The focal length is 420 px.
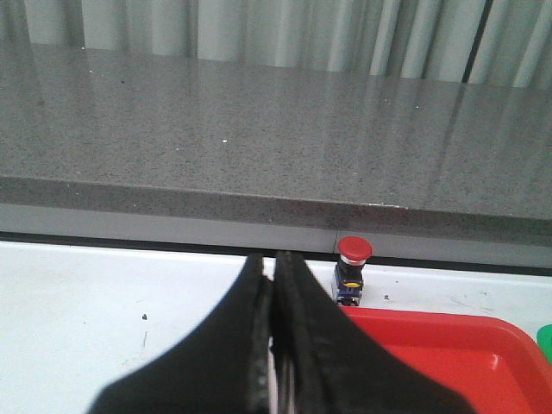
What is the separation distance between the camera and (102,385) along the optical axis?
0.39 m

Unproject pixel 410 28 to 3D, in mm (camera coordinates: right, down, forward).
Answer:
(332, -396, 1061)

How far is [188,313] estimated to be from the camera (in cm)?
47.0

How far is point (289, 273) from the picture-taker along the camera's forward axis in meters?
0.11

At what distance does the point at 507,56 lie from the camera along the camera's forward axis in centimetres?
108.0

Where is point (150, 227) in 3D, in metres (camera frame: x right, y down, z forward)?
(-0.163, 0.051, 0.548)

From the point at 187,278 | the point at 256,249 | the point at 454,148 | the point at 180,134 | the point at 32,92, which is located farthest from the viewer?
the point at 32,92

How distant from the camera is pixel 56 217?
1.770 ft

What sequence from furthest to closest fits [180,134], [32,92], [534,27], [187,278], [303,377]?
[534,27] → [32,92] → [180,134] → [187,278] → [303,377]

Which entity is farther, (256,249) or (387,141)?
(387,141)

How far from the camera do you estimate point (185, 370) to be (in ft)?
0.21

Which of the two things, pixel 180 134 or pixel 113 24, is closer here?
pixel 180 134

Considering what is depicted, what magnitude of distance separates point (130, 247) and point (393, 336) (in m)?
0.34

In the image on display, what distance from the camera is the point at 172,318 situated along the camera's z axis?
0.46 metres

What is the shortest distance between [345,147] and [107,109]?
407 mm

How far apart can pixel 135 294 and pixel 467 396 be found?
36.0 cm

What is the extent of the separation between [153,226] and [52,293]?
0.13m

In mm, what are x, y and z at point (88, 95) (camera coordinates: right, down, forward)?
(-344, -169, 778)

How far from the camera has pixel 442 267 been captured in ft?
1.90

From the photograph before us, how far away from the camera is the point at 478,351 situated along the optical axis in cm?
45.0

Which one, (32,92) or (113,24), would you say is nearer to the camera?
(32,92)

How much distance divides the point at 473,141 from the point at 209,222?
0.49 m

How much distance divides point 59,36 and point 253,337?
1.21 meters
